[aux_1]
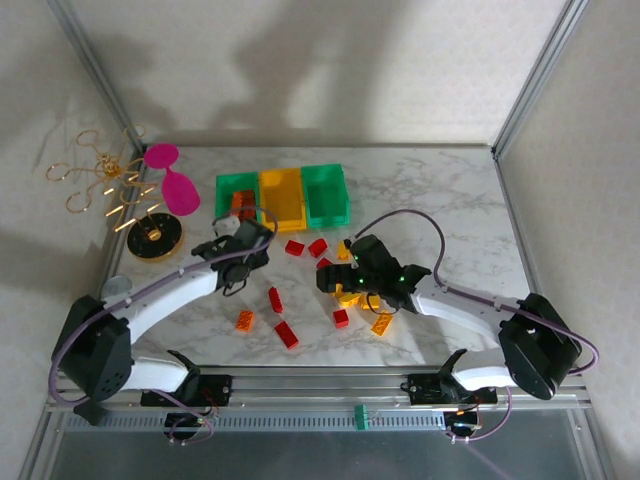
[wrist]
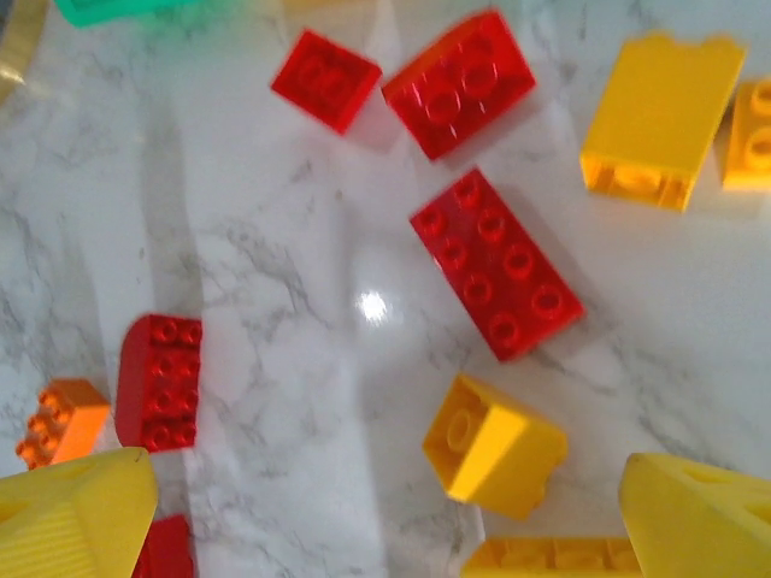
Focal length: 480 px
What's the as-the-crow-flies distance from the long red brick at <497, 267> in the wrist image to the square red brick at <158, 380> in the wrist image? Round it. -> 16 cm
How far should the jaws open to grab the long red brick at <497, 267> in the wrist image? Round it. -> 3 cm
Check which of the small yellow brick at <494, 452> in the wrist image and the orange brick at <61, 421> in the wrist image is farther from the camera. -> The orange brick
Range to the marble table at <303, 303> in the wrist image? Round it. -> 22 cm
